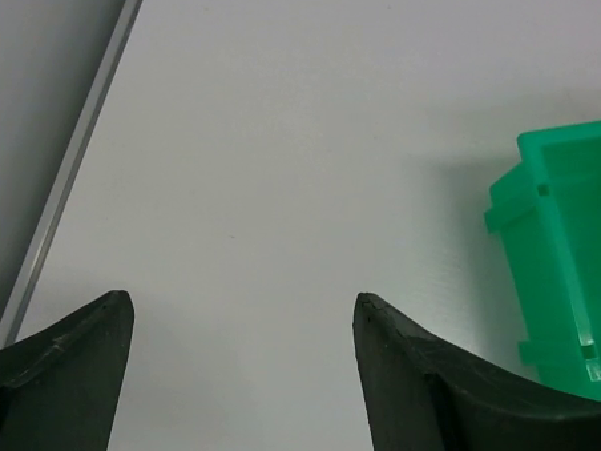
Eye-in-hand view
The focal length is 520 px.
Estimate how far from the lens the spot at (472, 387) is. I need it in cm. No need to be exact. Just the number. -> 8
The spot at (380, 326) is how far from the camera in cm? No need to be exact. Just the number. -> 12
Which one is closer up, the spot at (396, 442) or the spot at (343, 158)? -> spot at (396, 442)
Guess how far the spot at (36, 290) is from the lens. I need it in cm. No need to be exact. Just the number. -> 36
